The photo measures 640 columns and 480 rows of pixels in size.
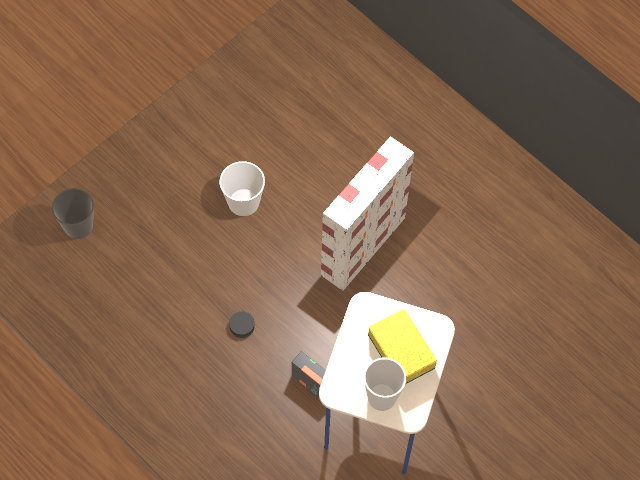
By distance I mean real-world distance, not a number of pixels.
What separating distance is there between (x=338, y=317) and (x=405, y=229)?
23.1 cm

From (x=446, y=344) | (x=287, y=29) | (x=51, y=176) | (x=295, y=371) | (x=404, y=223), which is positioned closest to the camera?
(x=446, y=344)

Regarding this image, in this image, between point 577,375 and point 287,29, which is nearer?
point 577,375

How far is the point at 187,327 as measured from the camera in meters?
2.80

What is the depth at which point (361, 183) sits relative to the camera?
8.665 ft

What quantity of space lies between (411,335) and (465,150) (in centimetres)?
64.1

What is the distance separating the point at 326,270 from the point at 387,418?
46.3 cm

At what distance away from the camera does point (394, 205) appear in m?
2.78

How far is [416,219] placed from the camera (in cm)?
290.9

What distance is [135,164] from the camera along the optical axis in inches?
116.37

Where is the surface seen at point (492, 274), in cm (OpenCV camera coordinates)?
(33.5, 6.7, 285.9)

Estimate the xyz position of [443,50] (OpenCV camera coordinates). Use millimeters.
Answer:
(249, -382, 2966)

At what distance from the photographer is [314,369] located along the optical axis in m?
2.69

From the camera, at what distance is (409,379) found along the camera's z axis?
2443mm

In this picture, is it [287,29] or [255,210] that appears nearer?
[255,210]

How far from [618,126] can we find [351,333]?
24.84 inches

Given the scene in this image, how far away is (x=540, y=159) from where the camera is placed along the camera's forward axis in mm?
2963
